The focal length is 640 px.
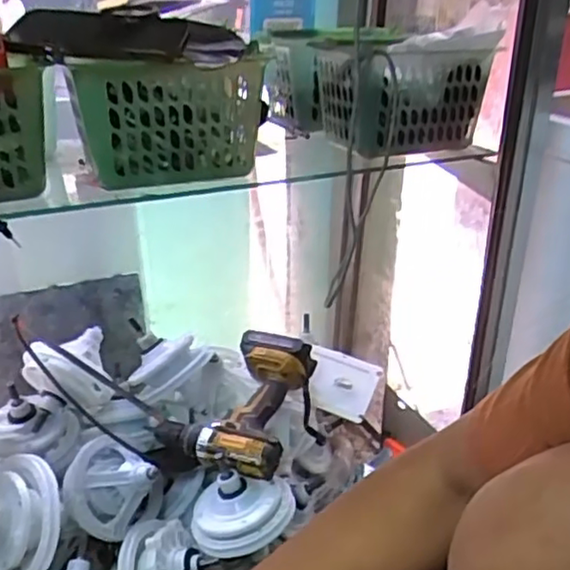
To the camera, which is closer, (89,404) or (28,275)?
(89,404)

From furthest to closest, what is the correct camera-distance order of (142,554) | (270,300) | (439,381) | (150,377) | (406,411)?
(439,381)
(270,300)
(406,411)
(150,377)
(142,554)

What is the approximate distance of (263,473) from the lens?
908 mm

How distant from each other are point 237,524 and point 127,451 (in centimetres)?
20.4

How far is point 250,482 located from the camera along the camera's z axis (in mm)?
905

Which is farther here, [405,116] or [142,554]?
[142,554]

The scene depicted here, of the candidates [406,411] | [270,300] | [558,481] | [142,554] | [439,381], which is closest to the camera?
[558,481]

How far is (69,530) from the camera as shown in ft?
3.038

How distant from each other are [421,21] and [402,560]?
0.758m

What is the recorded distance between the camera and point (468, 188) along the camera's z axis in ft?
2.819

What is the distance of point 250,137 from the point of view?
0.672 meters

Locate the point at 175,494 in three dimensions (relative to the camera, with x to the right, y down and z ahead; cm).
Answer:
(-17.3, 33.1, 101.0)

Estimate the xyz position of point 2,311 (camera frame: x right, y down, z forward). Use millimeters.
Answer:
(-472, 44, 1069)

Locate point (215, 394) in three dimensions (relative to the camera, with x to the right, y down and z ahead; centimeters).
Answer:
(-11.8, 18.7, 109.1)

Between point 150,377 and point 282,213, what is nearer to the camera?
point 150,377

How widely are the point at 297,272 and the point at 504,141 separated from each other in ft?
1.842

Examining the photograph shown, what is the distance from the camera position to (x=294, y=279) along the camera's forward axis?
1.267m

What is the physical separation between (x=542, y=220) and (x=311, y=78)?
0.361 metres

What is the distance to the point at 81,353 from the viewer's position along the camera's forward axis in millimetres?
1026

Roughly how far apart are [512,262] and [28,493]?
2.341 feet

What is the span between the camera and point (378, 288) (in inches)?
46.53

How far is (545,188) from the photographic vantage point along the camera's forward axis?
2.611 feet

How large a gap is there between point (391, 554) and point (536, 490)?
18.4 cm
